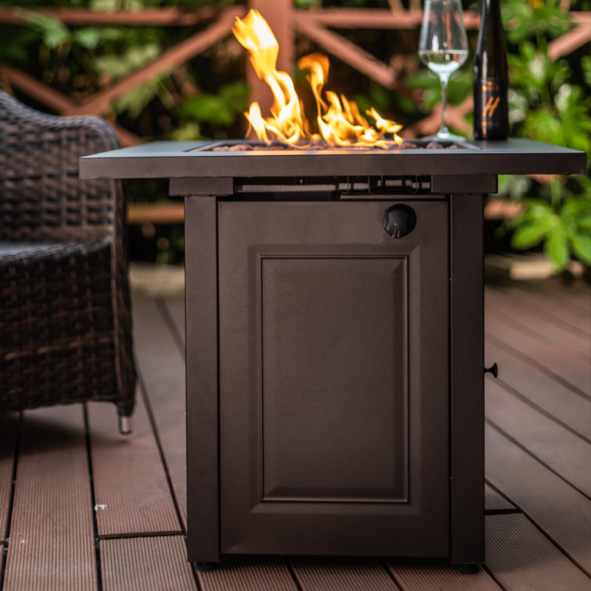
Question: How long is the fire pit leg at <467, 380>, measured along its longest visible side?
Answer: I'd say 0.55 m.

Question: How broad is the fire pit leg at <467, 380>?
Answer: Looks like 0.04 m.

Question: Edge to edge, how wide is the fire pit base at <335, 342>?
Answer: Roughly 0.44 m.

Question: How far into the scene is the fire pit base at <335, 342>, counting from the camera?
Answer: Close to 1.82 m.

